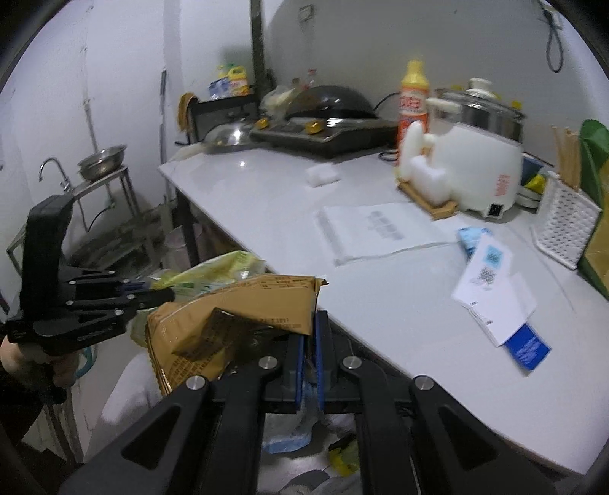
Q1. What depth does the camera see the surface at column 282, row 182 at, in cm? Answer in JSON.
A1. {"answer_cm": 41.0}

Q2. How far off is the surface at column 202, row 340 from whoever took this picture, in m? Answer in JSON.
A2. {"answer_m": 0.101}

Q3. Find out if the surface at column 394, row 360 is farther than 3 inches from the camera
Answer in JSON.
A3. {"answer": true}

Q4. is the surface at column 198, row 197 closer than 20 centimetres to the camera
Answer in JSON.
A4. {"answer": false}

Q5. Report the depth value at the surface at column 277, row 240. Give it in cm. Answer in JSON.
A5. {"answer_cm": 26.7}

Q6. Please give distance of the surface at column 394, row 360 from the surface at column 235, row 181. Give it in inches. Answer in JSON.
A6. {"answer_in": 16.8}

